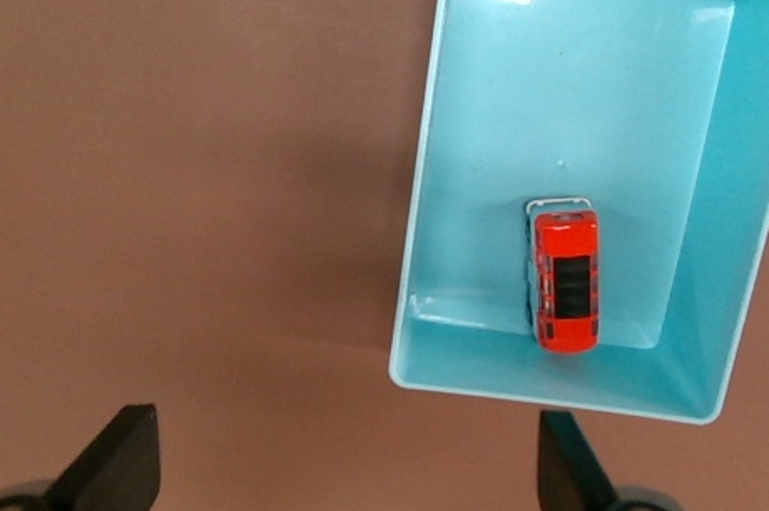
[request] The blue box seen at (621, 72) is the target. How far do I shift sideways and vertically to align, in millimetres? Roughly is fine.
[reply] About 190 millimeters to the right and 112 millimeters up.
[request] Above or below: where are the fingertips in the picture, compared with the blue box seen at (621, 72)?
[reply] The fingertips appear below the blue box seen at (621, 72) in the picture.
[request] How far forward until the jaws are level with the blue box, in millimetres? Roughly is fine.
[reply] Around 355 millimeters forward.
